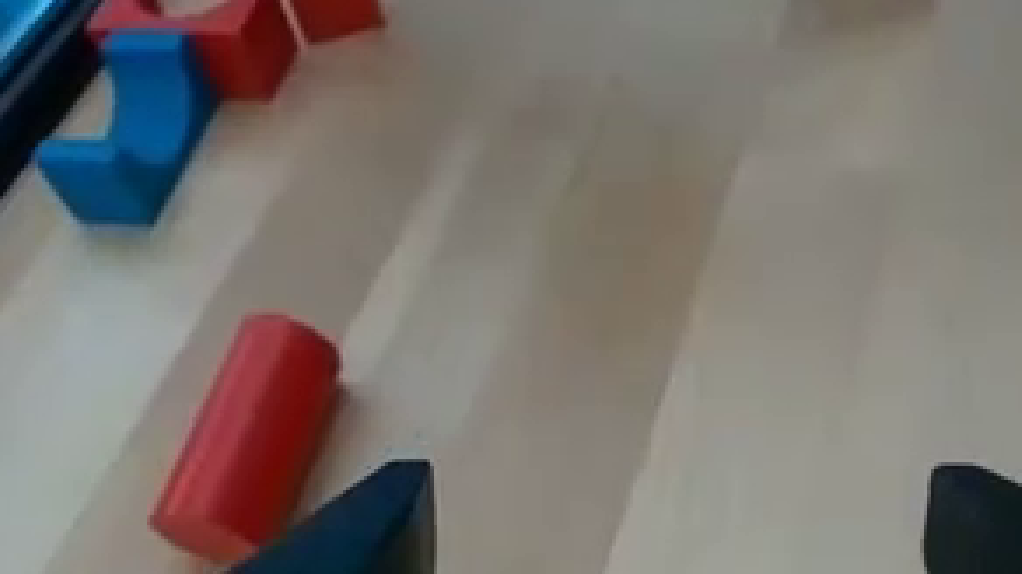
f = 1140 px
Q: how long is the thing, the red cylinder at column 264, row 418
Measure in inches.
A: 2.5 in.
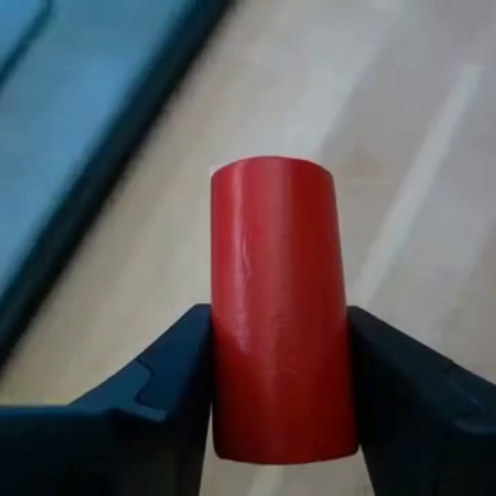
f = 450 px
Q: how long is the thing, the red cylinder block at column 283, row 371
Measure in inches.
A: 2.3 in.
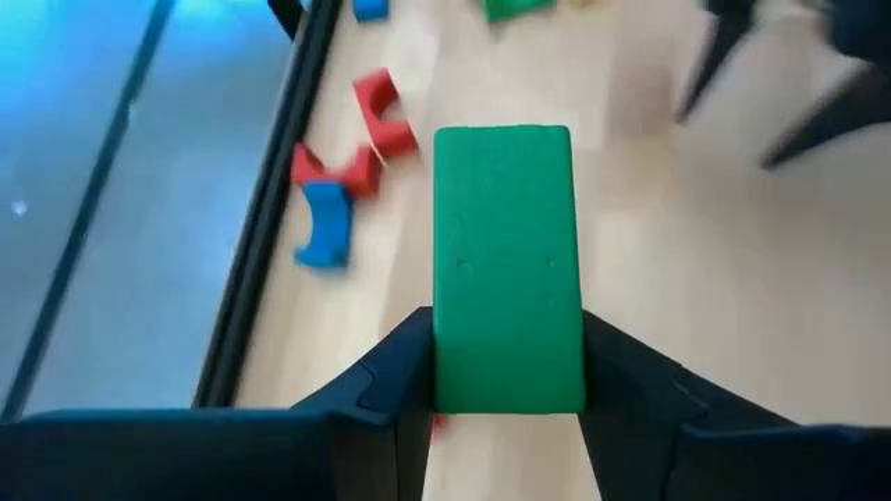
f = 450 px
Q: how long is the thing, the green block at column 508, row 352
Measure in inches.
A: 2.2 in.
